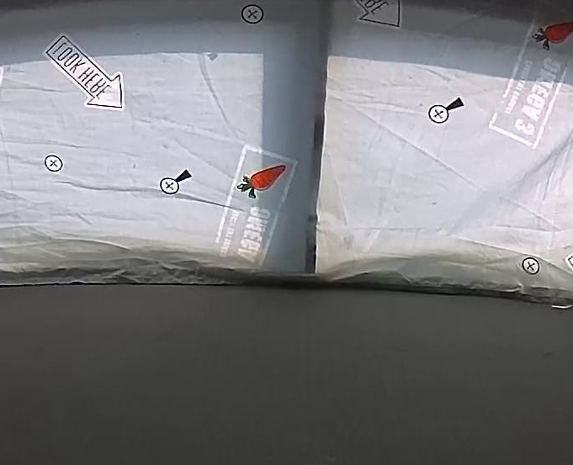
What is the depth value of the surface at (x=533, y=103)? 864 mm
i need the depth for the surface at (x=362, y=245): 949 mm
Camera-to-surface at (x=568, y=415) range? 635 mm
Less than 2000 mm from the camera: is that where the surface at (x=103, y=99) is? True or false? true
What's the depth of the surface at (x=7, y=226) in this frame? 953 mm
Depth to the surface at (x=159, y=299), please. 891 mm
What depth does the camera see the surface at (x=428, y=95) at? 868 mm
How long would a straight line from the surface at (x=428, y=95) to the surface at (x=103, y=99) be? 460 mm
